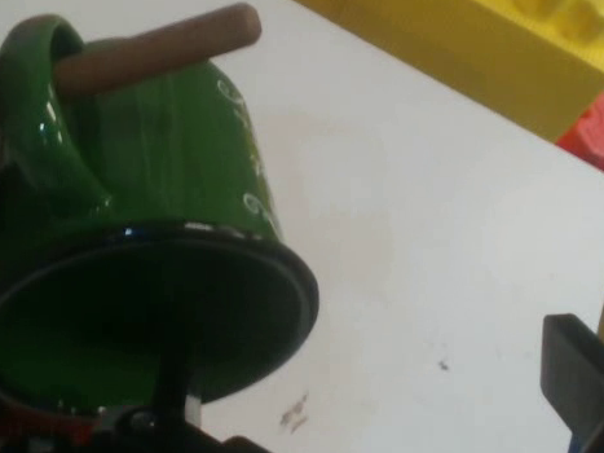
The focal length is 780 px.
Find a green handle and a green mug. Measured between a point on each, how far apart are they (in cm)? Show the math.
Green handle: at (32, 118), depth ≈ 15.8 cm
Green mug: at (136, 247), depth ≈ 16.9 cm
Offset across the image ≈ 3.3 cm
Depth offset = 16.9 - 15.8 = 1.1 cm
Straight-line distance = √(offset across the image² + depth offset²) = √(3.3² + 1.1²) = 3.5 cm
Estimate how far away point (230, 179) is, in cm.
19.0
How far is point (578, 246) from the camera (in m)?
0.564
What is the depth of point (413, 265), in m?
0.518
